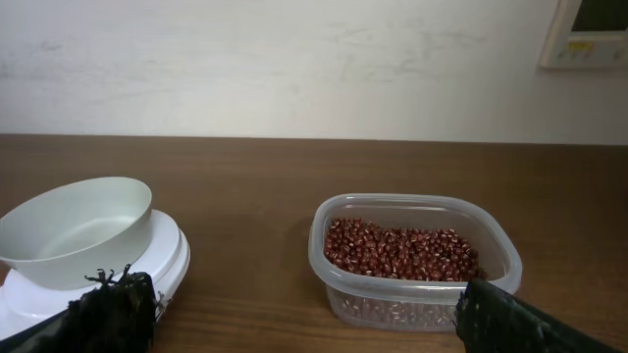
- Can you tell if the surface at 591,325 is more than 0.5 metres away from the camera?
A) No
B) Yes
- A) No
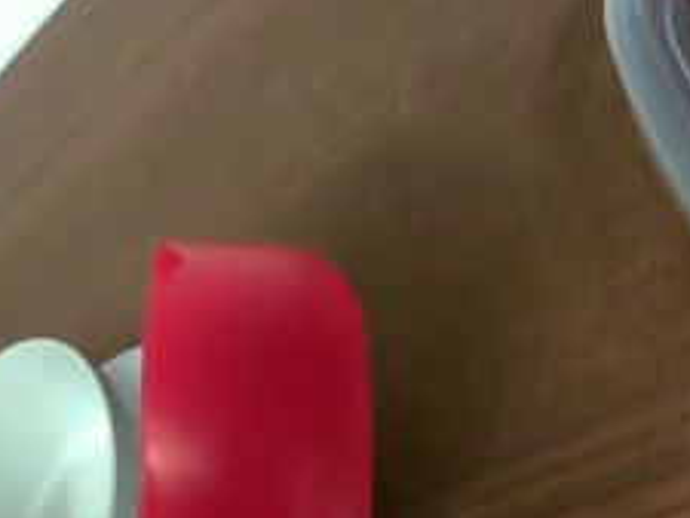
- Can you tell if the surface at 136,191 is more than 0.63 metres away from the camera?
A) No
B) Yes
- A) No
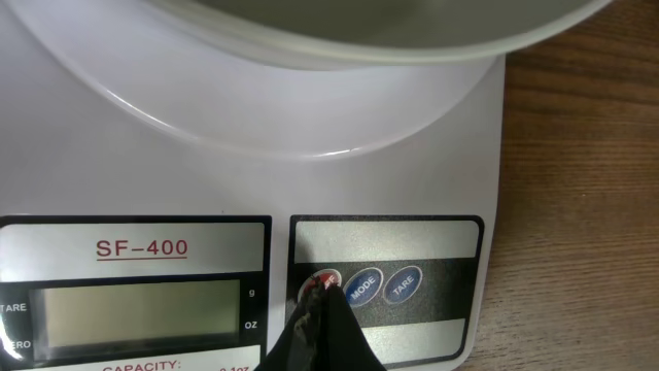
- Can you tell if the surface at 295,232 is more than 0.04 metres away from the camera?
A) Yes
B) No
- A) Yes
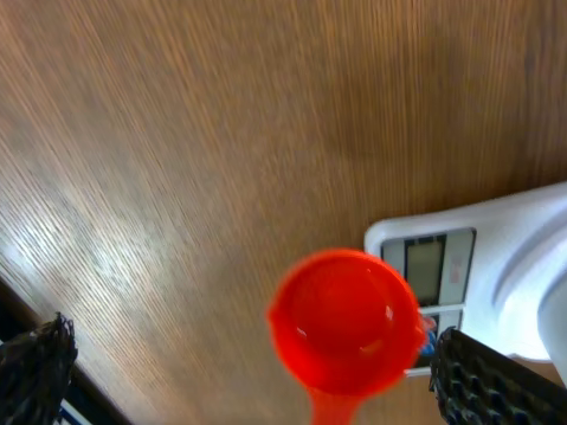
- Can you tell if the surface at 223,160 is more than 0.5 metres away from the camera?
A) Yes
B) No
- B) No
